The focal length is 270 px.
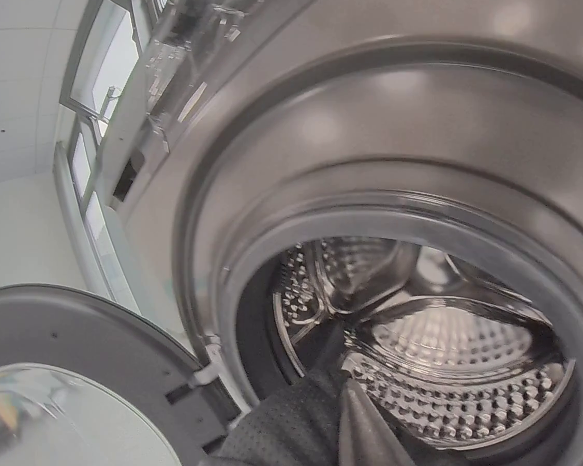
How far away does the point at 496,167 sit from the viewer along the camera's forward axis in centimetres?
9.2

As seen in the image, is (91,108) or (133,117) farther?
(91,108)

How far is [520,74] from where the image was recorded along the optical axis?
0.233 ft

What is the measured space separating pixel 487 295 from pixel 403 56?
0.396 meters

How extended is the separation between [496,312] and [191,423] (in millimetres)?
457

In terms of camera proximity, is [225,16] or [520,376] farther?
[520,376]

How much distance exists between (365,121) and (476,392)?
0.476m

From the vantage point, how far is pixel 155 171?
24.0 centimetres

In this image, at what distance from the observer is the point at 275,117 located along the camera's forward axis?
150 millimetres

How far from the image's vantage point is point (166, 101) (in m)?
0.193

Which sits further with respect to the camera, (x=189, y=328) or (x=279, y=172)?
(x=189, y=328)

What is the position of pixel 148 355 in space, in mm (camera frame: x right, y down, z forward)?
(-155, 129, 256)

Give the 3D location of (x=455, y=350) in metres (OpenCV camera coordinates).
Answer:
(0.286, 0.210, 0.397)

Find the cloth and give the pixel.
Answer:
[270,459]

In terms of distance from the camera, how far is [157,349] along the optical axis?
0.861 ft

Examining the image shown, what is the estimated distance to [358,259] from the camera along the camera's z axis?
1.595 ft

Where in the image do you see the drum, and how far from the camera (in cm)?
[447, 357], 40.4 cm

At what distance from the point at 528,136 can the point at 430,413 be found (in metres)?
0.456

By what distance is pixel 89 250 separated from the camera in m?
3.116
